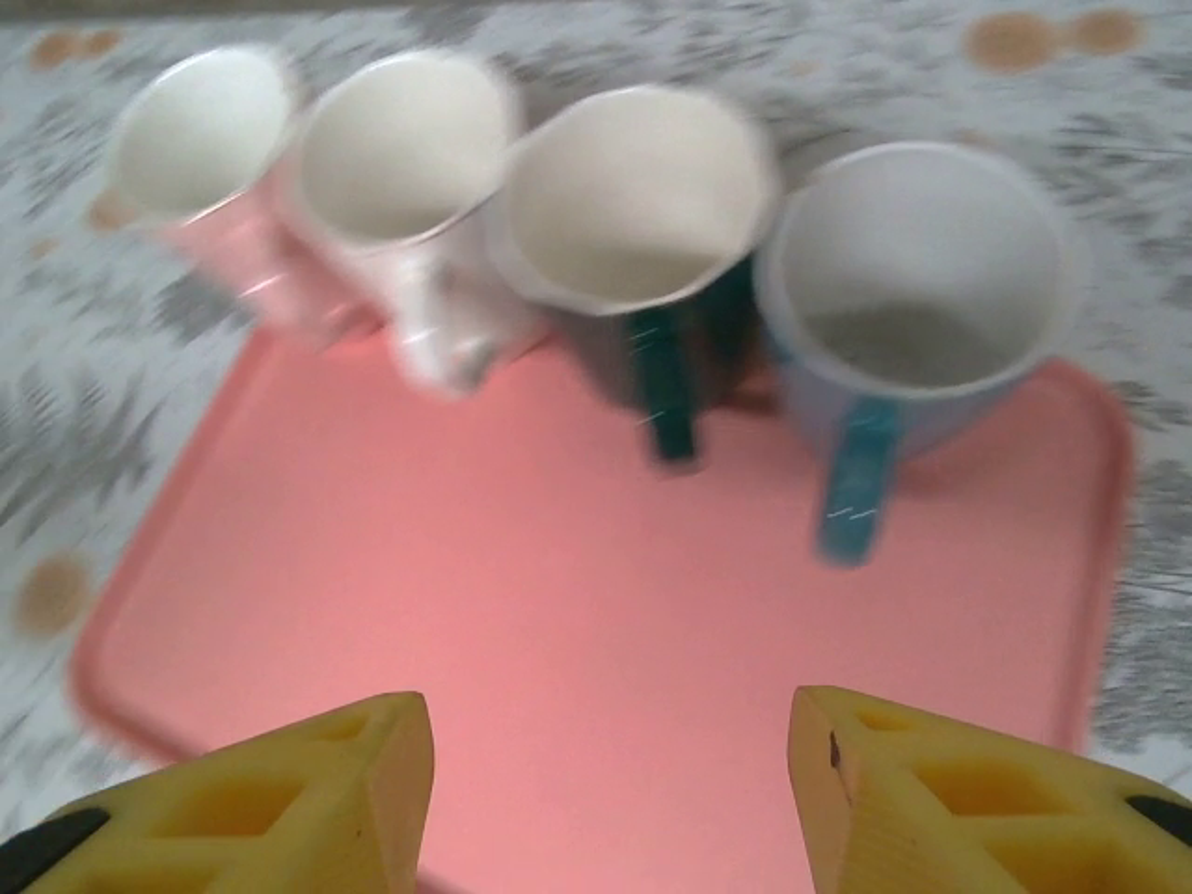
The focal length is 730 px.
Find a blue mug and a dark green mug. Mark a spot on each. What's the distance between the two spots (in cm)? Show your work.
Blue mug: at (922, 298), depth ~ 25.2 cm
Dark green mug: at (634, 224), depth ~ 24.9 cm
Gap in the image plane ~ 10.4 cm
Depth gap = 25.2 - 24.9 = 0.3 cm
Straight-line distance = sqrt(gap in the image plane**2 + depth gap**2) = sqrt(10.4**2 + 0.3**2) = 10.4 cm
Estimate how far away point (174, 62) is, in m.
0.48
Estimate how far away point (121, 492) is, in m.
0.36
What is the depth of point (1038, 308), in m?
0.20
